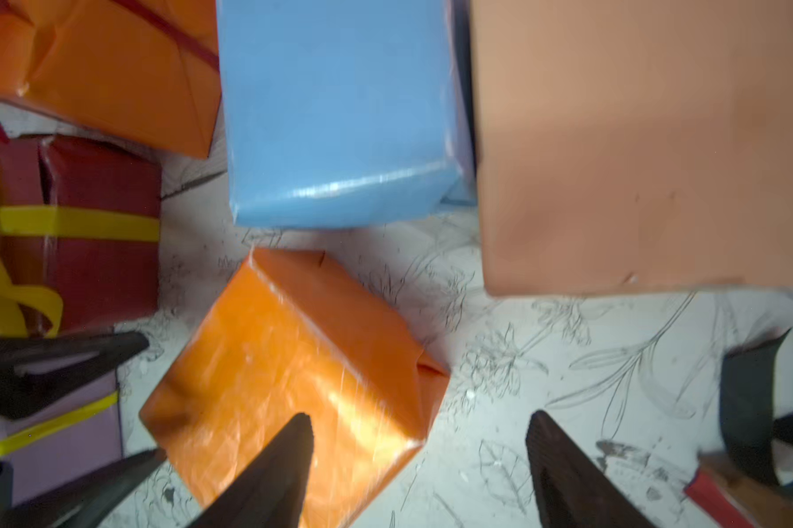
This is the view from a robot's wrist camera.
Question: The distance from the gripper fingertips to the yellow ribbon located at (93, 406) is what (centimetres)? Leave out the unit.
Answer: 35.9

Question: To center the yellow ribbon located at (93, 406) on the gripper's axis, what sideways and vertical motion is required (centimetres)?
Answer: left by 30.2 / down by 14.8

